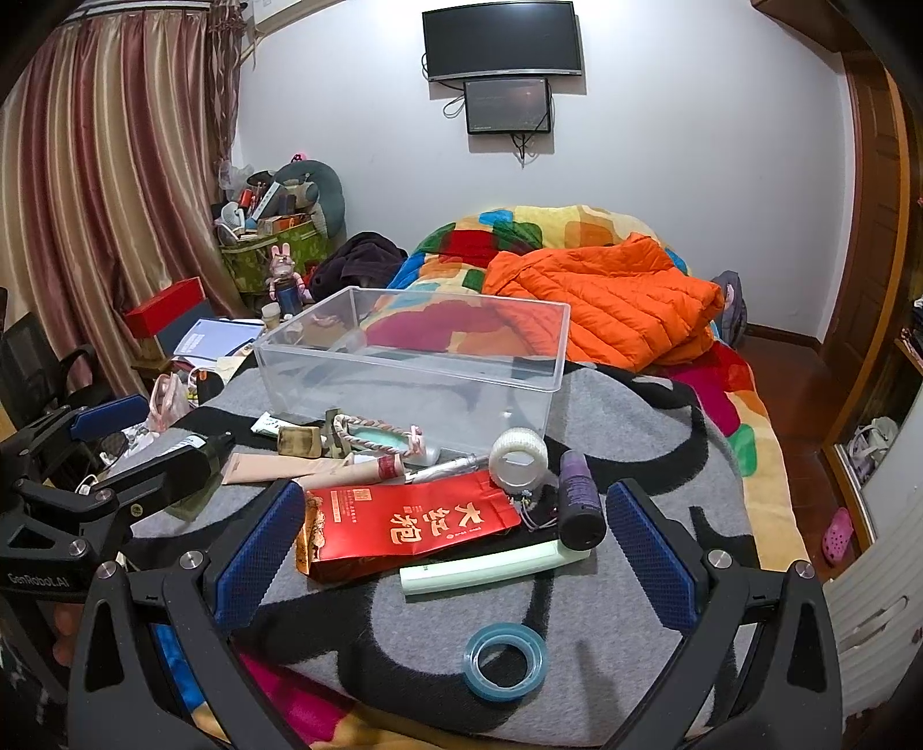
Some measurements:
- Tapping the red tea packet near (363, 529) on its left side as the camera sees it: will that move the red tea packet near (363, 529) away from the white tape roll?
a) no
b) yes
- a)
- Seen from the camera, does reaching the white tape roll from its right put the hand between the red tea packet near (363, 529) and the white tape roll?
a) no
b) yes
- a)
